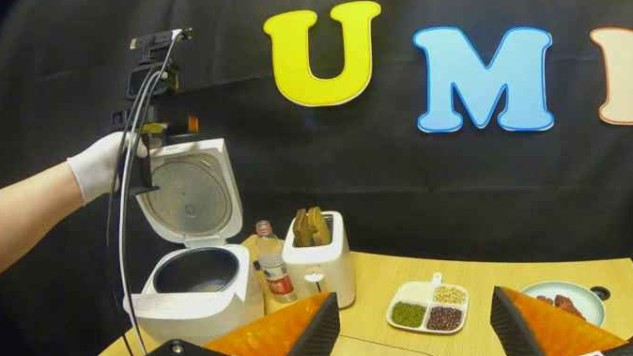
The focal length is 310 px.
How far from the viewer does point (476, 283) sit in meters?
0.562

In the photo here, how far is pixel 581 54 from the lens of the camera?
0.470 meters

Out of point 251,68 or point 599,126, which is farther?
point 251,68

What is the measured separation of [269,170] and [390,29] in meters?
0.551

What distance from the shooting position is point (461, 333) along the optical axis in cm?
43.7

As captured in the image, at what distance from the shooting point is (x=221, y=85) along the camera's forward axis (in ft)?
2.894

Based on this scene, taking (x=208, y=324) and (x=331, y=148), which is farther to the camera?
(x=331, y=148)

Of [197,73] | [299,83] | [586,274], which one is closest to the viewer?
[586,274]

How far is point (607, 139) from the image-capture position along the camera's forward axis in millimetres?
487

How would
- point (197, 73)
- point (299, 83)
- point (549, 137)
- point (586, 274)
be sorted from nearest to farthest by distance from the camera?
point (586, 274) < point (549, 137) < point (299, 83) < point (197, 73)

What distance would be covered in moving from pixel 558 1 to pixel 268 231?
3.022 feet

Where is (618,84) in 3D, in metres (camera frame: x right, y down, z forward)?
(0.719, -0.276, 0.434)

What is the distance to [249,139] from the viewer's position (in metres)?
0.891

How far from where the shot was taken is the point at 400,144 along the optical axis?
0.734 m

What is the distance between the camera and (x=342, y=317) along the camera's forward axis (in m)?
0.557

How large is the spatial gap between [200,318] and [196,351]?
400 millimetres

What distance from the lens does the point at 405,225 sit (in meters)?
0.792

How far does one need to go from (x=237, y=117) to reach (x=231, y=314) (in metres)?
0.643

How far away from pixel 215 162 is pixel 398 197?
0.474 metres

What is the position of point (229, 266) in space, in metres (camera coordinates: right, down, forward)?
(-0.185, 0.195, 0.575)

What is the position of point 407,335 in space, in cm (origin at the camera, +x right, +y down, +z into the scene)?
(14.1, 33.1, 47.2)

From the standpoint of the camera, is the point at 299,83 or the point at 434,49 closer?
the point at 434,49

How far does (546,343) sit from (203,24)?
1.119m
